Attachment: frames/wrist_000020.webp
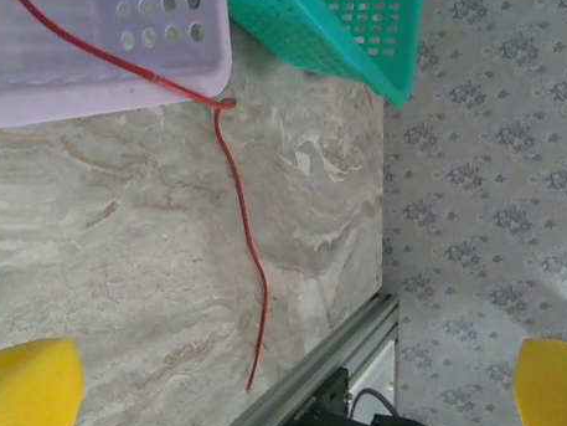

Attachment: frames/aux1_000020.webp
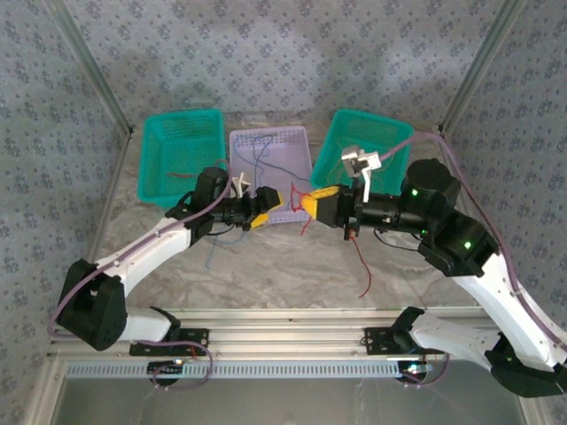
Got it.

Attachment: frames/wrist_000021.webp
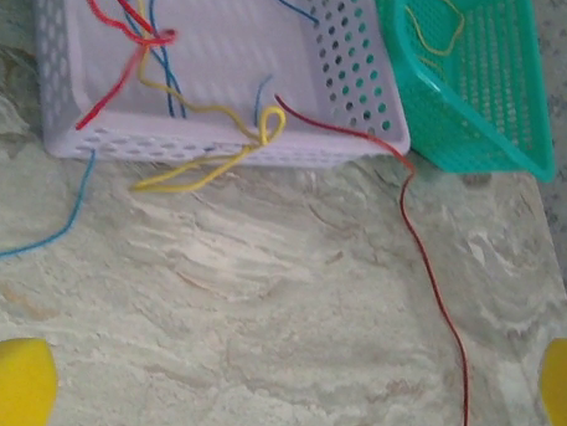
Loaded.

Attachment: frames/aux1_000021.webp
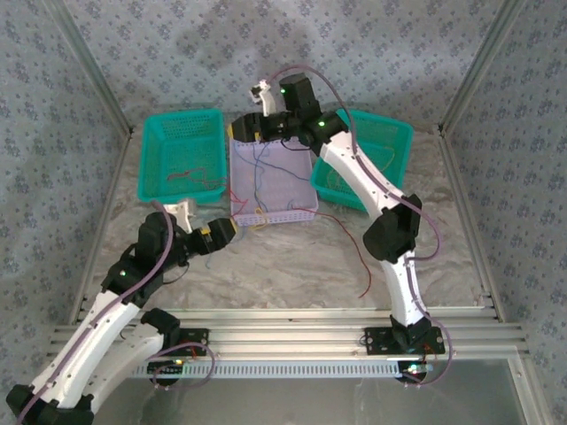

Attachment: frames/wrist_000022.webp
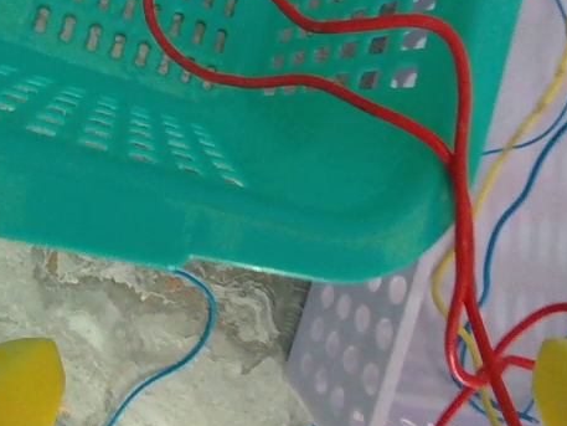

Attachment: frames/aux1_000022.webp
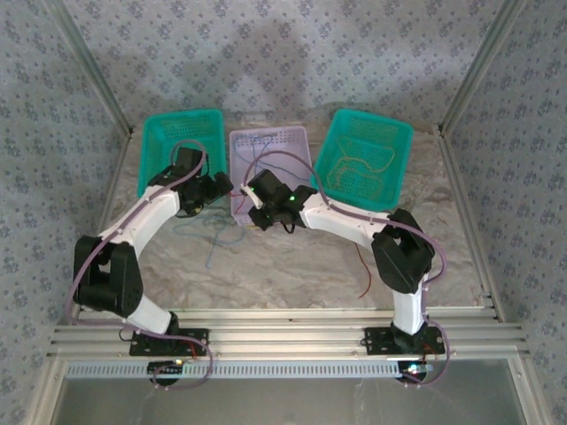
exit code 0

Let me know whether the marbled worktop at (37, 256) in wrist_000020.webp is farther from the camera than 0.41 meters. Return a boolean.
False
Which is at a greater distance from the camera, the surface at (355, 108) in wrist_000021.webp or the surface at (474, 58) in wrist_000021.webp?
The surface at (474, 58) in wrist_000021.webp.
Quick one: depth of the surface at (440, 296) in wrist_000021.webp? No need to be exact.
0.49 meters.
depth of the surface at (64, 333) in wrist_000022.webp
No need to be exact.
0.19 meters.
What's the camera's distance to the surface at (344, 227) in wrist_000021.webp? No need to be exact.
0.43 meters.
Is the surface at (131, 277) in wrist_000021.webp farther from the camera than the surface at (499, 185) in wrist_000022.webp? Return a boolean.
True
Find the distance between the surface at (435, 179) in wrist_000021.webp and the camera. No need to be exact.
0.54 meters.
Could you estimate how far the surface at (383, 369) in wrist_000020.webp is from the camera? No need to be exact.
0.74 meters.
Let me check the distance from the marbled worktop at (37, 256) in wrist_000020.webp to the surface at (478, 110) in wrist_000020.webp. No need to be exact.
0.60 meters.
